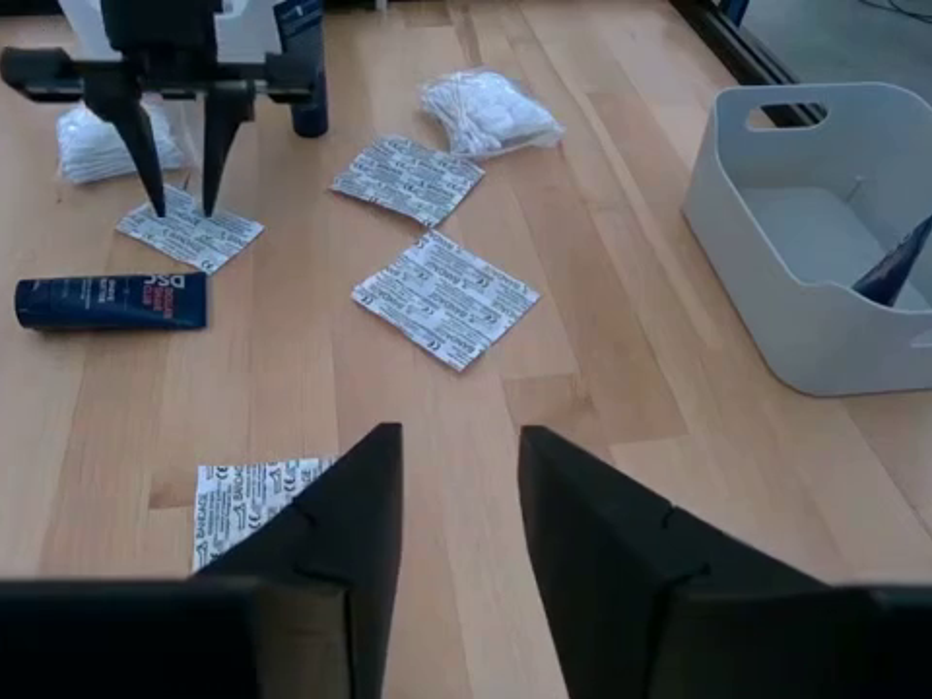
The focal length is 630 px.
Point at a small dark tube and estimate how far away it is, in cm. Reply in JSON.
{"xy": [125, 301], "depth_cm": 36.7}
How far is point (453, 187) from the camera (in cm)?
45.9
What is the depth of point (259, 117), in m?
0.518
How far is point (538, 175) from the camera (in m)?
0.474
